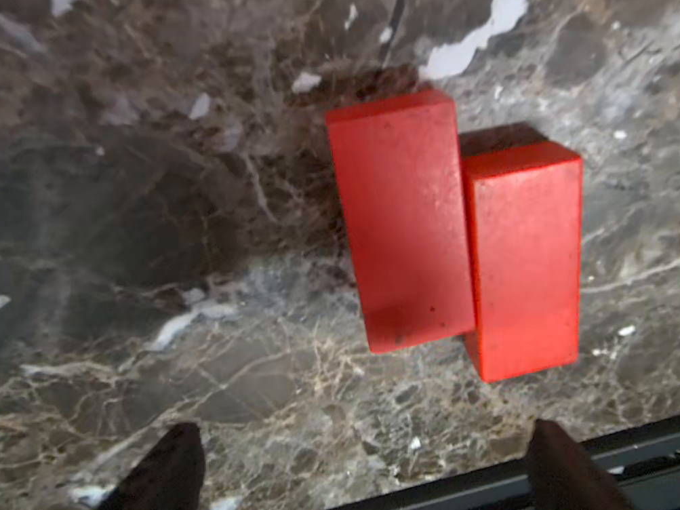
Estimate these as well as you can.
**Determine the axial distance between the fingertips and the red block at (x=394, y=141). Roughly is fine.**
3 cm

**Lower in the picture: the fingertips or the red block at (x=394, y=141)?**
The fingertips

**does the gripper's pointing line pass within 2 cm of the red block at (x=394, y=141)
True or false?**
False

